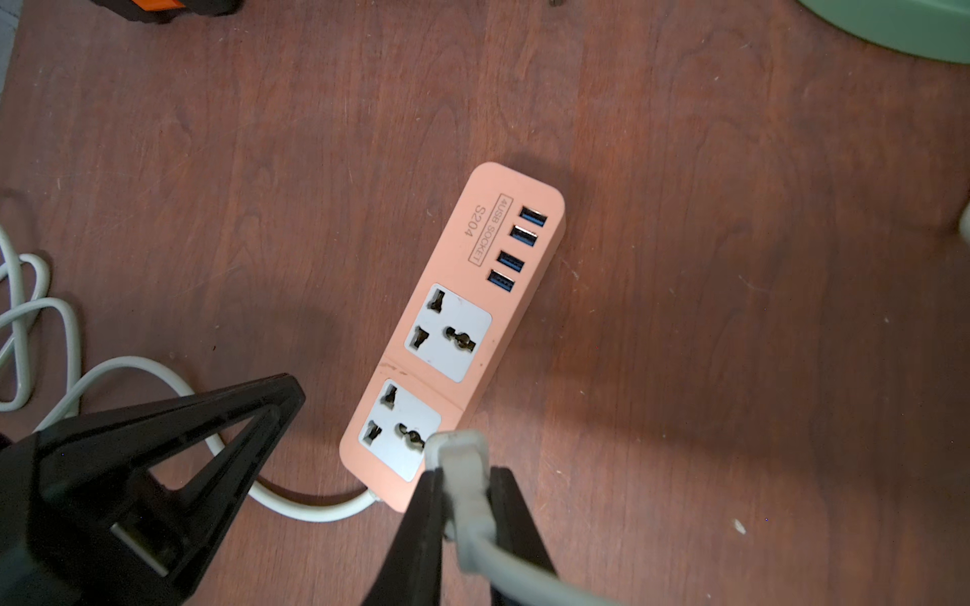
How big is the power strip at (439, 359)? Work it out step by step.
Real span ≈ 15.6 cm
Edge pixels: (373, 492), (530, 177)
Span in the image = √((530 - 373)² + (492 - 177)²) = 352 px
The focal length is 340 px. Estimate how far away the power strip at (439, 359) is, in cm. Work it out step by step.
Distance from the camera = focal length × real span / span in the image = 340 × 15.6 / 352 = 15.1 cm
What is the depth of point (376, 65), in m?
0.233
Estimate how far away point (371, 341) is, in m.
0.206
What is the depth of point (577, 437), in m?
0.172
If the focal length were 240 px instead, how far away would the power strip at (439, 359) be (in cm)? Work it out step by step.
Distance from the camera = focal length × real span / span in the image = 240 × 15.6 / 352 = 10.6 cm
